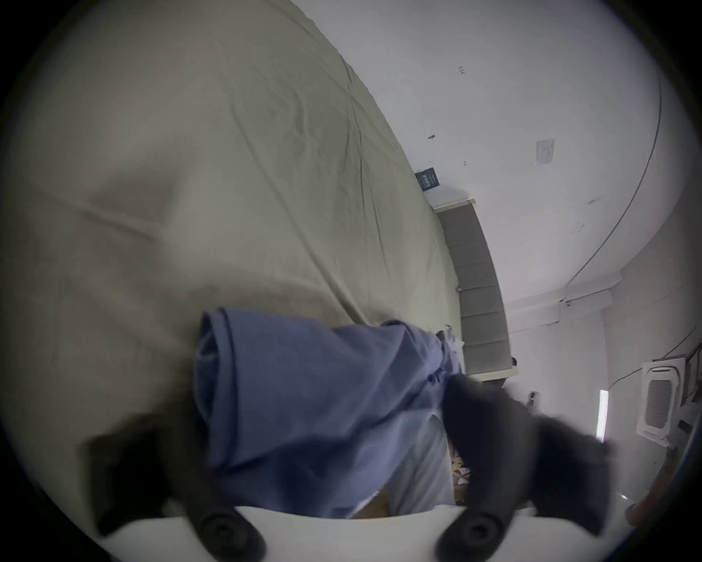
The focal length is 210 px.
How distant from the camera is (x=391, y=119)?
83.3 centimetres

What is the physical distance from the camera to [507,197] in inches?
47.76

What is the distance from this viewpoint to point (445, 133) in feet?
2.866

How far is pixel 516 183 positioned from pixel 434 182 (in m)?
0.657

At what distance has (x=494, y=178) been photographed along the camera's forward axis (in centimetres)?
108.9

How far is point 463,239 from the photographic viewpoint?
4.115 feet

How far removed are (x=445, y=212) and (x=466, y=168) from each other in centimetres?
38.9

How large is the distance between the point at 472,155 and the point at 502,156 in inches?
8.91

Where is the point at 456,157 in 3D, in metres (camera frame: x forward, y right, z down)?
(1.005, 0.635, -0.752)

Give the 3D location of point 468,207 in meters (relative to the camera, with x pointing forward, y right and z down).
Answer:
(1.315, 0.868, -0.547)

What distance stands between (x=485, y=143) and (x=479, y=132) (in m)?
0.091

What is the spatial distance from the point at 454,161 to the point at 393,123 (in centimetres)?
46.4

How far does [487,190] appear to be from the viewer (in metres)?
1.193

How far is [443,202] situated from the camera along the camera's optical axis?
1359mm

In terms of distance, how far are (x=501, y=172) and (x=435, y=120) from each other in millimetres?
625

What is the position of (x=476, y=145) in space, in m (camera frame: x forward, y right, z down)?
(0.900, 0.731, -0.797)

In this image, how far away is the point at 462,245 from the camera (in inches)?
49.09

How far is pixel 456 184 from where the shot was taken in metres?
1.196
